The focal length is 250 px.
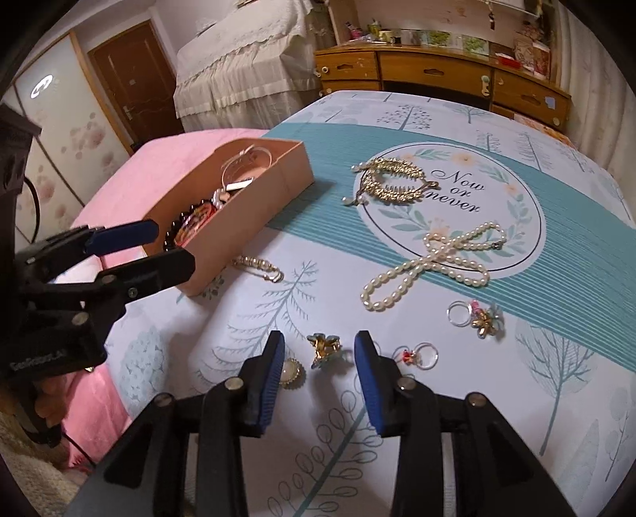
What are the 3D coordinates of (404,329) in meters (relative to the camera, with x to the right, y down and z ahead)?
(0.054, 0.035, 0.144)

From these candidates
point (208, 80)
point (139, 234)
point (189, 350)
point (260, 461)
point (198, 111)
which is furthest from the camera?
point (198, 111)

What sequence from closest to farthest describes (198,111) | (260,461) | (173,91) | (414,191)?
(260,461), (414,191), (198,111), (173,91)

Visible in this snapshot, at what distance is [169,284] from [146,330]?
0.433ft

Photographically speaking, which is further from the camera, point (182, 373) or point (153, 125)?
point (153, 125)

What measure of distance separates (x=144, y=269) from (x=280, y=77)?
1342mm

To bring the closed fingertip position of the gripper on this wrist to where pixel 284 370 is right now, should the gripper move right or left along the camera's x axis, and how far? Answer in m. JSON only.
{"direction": "left", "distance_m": 0.023}

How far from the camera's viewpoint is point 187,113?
1.555 m

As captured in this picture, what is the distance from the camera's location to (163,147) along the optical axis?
3.244 ft

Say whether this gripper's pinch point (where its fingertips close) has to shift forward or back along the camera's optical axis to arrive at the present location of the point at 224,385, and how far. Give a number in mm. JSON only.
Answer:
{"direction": "back", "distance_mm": 54}

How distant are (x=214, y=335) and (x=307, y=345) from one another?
0.075m

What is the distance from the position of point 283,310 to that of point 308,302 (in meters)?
0.019

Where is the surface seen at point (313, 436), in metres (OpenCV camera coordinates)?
(-0.004, 0.094, 0.119)

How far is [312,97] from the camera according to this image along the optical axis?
108.7 centimetres

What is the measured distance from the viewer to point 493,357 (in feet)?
0.385

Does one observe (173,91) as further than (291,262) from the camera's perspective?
Yes

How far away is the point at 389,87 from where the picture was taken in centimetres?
83.5

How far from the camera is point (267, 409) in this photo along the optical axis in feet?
0.251

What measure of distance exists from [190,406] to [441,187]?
25.2 cm

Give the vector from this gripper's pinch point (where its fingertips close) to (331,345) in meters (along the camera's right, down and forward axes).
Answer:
(0.006, 0.005, 0.008)

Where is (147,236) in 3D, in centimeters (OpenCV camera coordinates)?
(-12.7, -2.7, 14.6)

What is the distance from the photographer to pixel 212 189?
0.924 feet

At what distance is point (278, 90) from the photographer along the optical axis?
1.027 m

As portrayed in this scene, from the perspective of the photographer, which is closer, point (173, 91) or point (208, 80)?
point (208, 80)

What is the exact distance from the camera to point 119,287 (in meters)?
0.079

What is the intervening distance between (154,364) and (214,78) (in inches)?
71.51

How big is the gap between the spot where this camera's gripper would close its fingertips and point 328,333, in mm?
26
